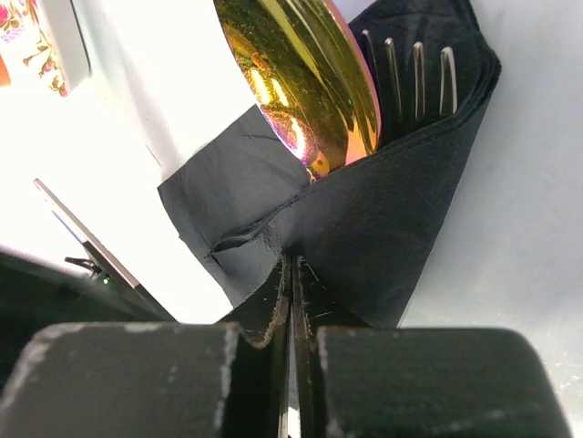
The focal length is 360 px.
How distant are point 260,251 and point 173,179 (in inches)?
2.61

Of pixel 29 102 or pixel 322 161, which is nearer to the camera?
pixel 322 161

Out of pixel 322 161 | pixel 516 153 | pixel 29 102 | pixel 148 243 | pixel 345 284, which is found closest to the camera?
pixel 516 153

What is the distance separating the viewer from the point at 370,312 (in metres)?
0.127

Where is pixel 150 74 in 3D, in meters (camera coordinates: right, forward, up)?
(-0.065, 0.159, 0.066)

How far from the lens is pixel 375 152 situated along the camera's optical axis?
0.086 m

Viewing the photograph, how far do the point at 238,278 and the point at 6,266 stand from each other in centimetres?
10.1

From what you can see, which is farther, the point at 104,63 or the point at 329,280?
the point at 104,63

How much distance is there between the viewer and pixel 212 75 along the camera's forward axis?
0.424 feet

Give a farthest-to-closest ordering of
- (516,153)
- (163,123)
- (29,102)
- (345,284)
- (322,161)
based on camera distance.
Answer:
(29,102) → (163,123) → (345,284) → (322,161) → (516,153)

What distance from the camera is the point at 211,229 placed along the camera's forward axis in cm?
19.2

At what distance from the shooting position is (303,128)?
9.8 centimetres

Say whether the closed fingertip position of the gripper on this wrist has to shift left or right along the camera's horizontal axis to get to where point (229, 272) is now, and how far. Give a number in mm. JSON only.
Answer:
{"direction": "left", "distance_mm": 36}

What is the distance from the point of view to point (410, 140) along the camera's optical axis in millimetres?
79

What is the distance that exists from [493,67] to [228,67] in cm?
8.5

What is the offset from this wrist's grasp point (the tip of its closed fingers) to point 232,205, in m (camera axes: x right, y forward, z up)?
(-0.028, 0.016, 0.024)

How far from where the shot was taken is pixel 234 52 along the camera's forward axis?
9.1 centimetres

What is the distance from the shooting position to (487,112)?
0.237 feet

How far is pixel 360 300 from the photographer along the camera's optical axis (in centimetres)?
12.6

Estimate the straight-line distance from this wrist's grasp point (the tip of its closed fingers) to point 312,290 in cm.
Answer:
4.7

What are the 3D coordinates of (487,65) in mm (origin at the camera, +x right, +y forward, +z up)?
(35, 64, 28)

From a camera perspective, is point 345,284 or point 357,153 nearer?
point 357,153

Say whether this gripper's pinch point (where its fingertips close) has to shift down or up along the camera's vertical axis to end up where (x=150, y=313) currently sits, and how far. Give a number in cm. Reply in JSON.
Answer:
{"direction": "down", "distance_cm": 2.7}

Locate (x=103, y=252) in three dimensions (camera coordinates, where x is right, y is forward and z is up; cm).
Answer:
(-27.5, 50.7, -4.5)

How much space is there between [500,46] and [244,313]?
77mm

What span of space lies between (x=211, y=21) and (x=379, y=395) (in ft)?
0.398
